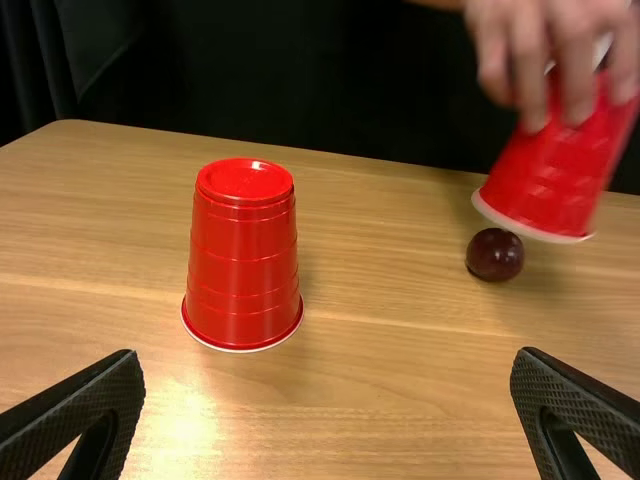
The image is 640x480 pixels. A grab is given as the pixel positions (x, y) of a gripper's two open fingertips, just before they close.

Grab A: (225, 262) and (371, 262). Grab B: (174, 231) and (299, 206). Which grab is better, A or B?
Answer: B

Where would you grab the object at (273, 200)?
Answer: [[174, 223], [310, 227]]

